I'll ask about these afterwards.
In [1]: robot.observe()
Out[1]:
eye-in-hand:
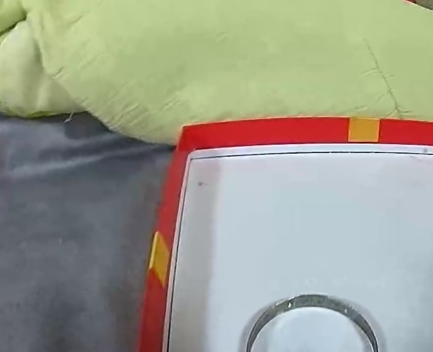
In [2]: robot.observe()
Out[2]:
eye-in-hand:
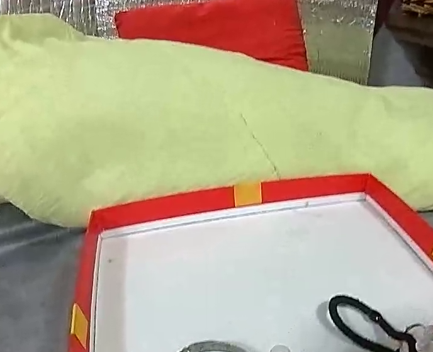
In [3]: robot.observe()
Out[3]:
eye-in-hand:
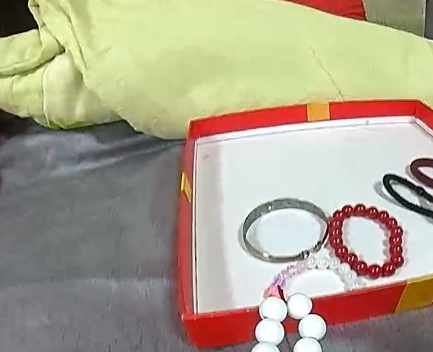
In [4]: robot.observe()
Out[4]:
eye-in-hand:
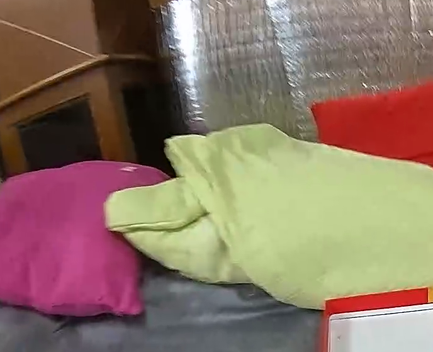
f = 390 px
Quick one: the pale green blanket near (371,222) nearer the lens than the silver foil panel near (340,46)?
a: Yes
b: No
a: Yes
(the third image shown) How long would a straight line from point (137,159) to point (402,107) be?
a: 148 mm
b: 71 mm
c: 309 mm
c: 309 mm
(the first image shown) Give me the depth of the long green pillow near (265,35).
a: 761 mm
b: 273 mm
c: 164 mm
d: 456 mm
b: 273 mm
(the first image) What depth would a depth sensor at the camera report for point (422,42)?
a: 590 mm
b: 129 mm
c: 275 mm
c: 275 mm
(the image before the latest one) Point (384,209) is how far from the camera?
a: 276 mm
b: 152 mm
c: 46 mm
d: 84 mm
a: 276 mm
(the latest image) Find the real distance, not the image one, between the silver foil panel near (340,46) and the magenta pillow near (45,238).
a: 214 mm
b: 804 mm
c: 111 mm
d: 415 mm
b: 804 mm
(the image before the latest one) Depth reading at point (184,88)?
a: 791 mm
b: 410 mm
b: 410 mm
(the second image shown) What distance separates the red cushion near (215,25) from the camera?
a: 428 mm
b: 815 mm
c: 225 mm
b: 815 mm
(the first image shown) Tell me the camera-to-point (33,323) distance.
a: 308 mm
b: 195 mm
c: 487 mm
b: 195 mm
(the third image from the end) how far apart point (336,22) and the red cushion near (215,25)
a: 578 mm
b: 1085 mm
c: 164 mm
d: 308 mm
d: 308 mm
